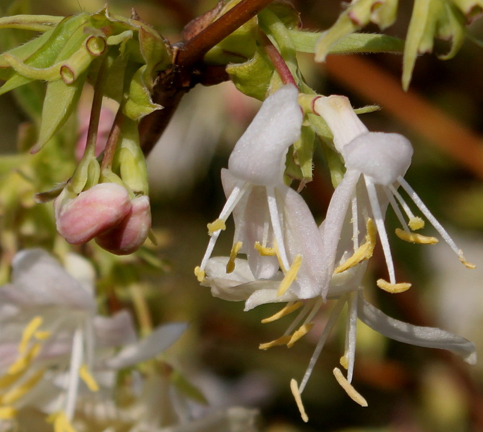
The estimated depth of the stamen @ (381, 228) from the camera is 7.0 cm.
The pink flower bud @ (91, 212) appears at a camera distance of 7.0 cm.
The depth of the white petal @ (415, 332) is 7.6 cm.
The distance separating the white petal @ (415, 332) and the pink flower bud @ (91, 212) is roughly 2.6 cm.
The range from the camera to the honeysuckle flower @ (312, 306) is 7.9 cm.
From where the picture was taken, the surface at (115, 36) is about 7.4 cm away.
